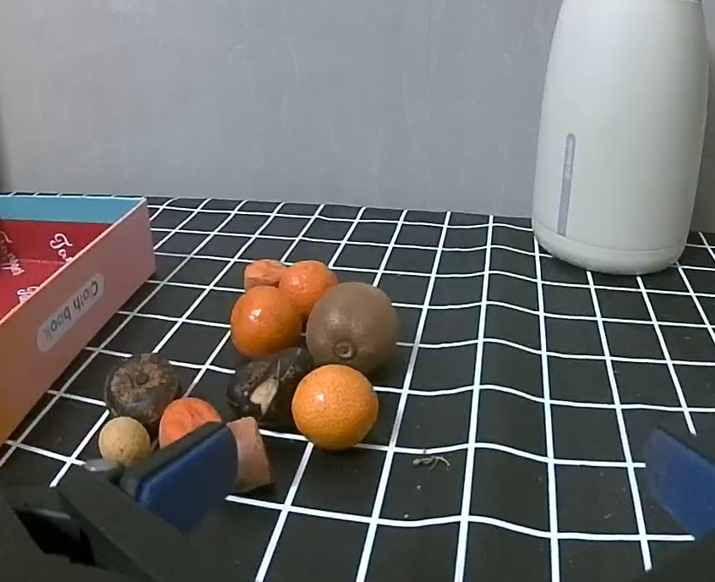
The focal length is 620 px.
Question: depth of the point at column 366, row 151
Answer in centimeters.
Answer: 60.3 cm

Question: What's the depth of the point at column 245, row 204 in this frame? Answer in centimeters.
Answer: 60.1 cm

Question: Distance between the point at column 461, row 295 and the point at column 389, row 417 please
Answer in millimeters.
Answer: 136 mm

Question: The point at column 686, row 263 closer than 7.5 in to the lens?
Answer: no

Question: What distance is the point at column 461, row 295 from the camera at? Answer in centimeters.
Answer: 42.8 cm

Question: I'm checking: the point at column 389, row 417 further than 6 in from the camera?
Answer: yes

